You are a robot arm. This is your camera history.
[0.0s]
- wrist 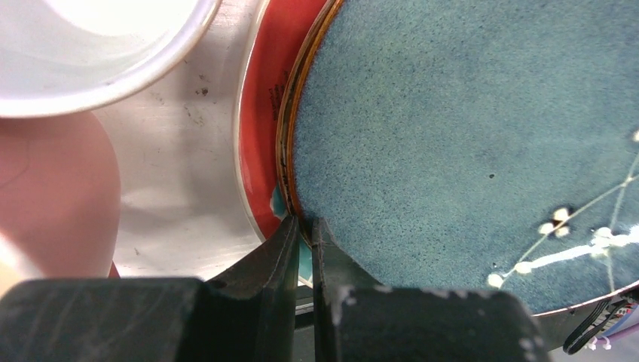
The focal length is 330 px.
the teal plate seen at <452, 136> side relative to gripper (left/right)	Right.
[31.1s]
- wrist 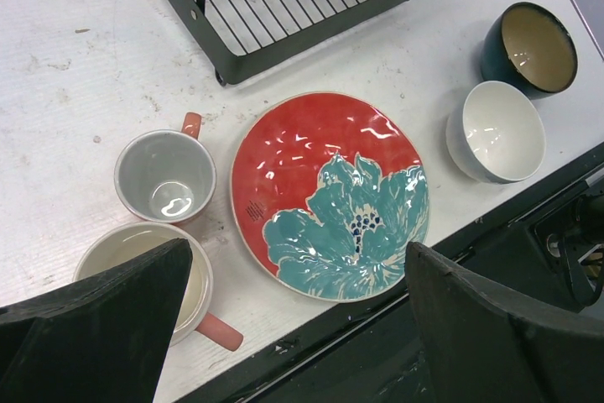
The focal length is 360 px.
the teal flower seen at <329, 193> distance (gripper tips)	23.2 cm.
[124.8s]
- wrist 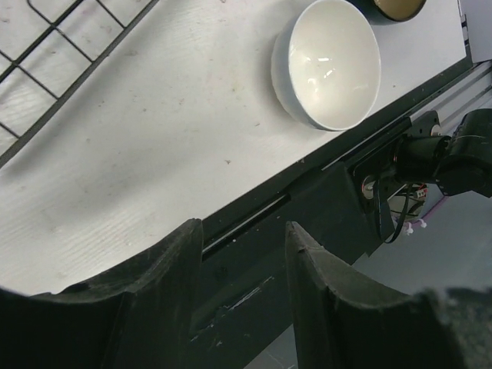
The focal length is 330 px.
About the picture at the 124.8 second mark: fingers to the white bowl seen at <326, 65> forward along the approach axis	25.1 cm.
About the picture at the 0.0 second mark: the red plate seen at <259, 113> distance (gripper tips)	5.5 cm.
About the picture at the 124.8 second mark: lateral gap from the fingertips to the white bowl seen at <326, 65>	Right by 8.0 cm.
